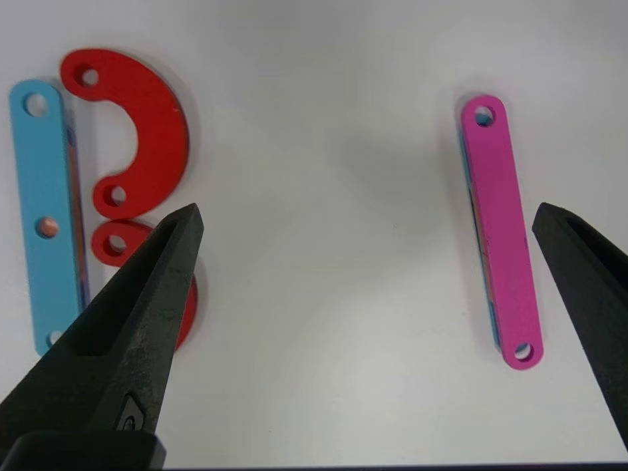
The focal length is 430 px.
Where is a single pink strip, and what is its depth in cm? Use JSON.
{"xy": [503, 233], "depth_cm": 19.8}
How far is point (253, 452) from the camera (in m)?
0.214
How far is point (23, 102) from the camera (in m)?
0.176
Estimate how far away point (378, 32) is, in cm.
19.2
